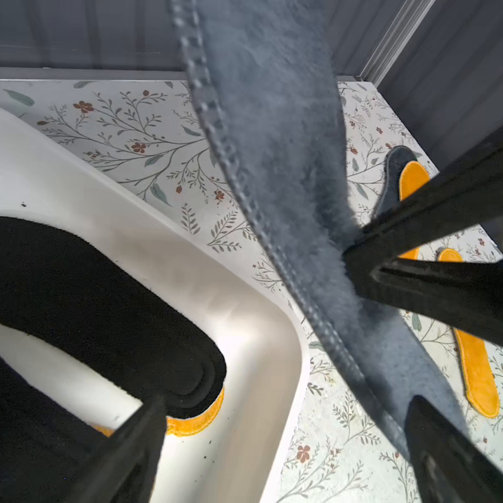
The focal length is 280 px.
- Is the black insole at (26, 271) to the gripper's left or to its right?
A. right
B. left
- B.
